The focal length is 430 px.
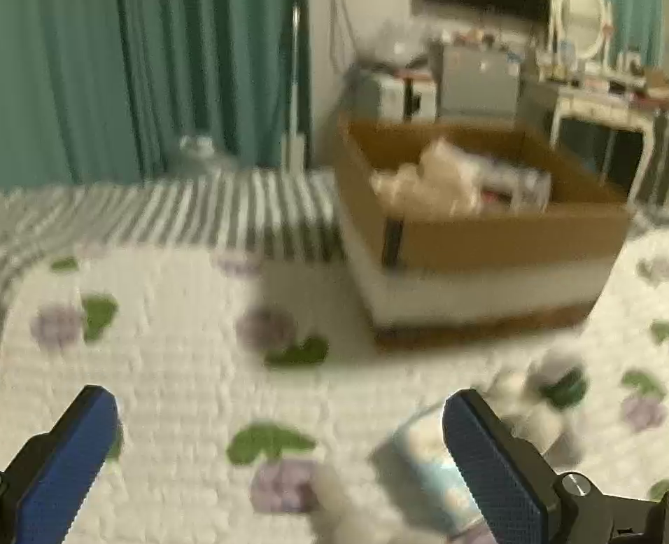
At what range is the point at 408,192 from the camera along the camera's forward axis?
32.8cm

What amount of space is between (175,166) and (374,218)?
54.60 inches

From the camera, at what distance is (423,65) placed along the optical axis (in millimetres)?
1649

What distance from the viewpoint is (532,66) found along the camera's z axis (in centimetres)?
186.6

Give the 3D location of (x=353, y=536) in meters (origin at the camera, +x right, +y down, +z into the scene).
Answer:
(0.014, 0.136, 0.193)

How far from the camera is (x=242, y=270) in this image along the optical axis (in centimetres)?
34.9

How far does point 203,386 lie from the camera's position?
0.26 m

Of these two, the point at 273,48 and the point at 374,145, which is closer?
the point at 374,145

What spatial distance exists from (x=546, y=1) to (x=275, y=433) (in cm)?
243.4

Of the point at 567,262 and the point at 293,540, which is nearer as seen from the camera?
the point at 293,540

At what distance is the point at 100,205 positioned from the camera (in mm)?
454

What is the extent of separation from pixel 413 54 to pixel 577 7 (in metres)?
1.15

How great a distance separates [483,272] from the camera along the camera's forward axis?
27.1 centimetres

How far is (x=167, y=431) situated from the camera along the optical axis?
0.23m

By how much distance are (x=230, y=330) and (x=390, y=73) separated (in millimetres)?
1643

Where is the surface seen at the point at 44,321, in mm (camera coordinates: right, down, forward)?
(-216, 37, 270)

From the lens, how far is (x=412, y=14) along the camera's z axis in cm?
180.1

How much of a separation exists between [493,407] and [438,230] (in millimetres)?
113

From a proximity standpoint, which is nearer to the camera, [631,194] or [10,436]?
[10,436]

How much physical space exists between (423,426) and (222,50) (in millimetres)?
2058

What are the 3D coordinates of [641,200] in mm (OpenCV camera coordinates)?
(1818, -410, 2039)

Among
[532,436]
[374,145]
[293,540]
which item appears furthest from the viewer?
[374,145]

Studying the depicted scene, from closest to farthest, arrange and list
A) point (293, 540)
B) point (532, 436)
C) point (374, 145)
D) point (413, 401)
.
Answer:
point (293, 540)
point (532, 436)
point (413, 401)
point (374, 145)
